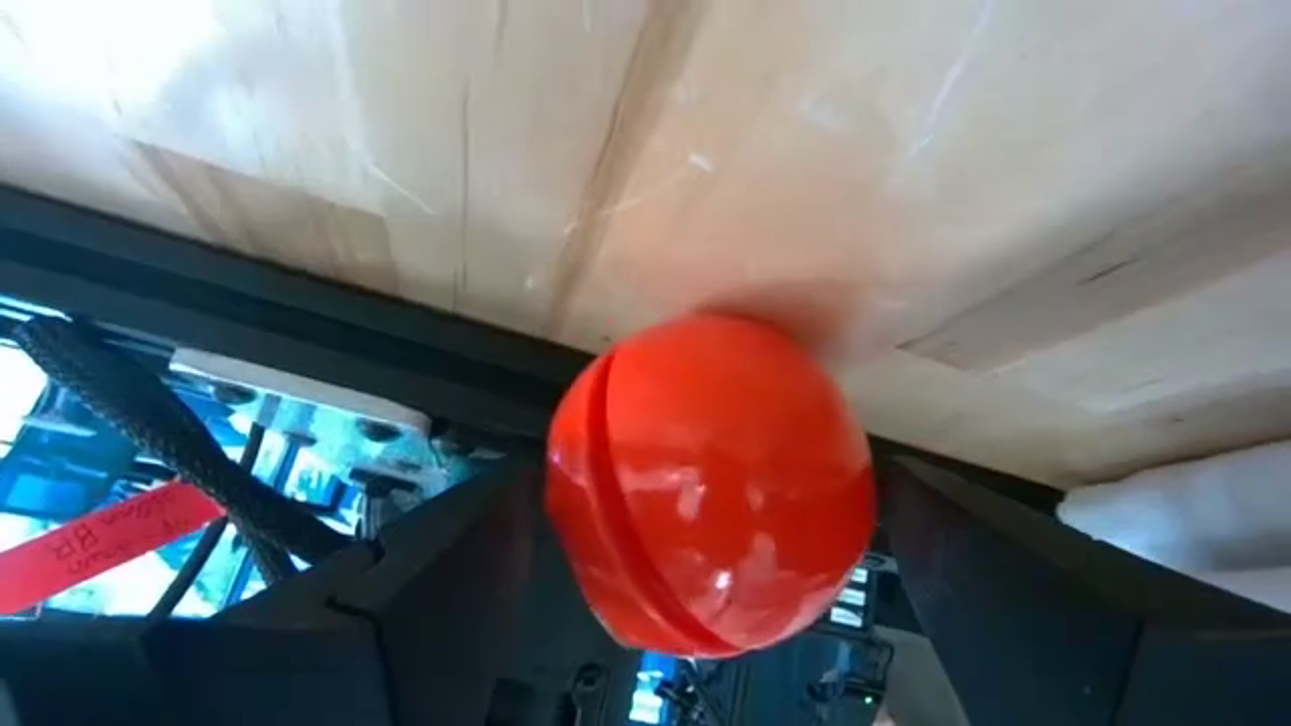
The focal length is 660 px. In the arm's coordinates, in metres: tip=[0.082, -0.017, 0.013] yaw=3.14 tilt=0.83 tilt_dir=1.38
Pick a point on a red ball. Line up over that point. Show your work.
Red ball: at (711, 485)
Going straight down, the gripper lands at: (737, 328)
Gap right in the image ≈ -0.001 m
Gap up in the image ≈ 0.021 m (measured in the arm's xy plane; from this camera angle, the point appears below the landing spot)
Image right, in the arm's axes = (cos(yaw), sin(yaw)) = (cos(3.14), sin(3.14)) = (-1.000, 0.002)
Image up, in the arm's axes = (-sin(yaw), cos(yaw)) = (-0.002, -1.000)
Move = gap right × image right + gap up × image up = -0.001 × (-1.000, 0.002) + 0.021 × (-0.002, -1.000) = (0.001, -0.021) m
New position = tip + move = (0.082, -0.017) + (0.001, -0.021) = (0.083, -0.038) m
Distance to move = √(0.001² + (-0.021)²) = 0.021 m
Lined up before the move (within 0.02 m)? 0.021 ≥ 0.02, so no
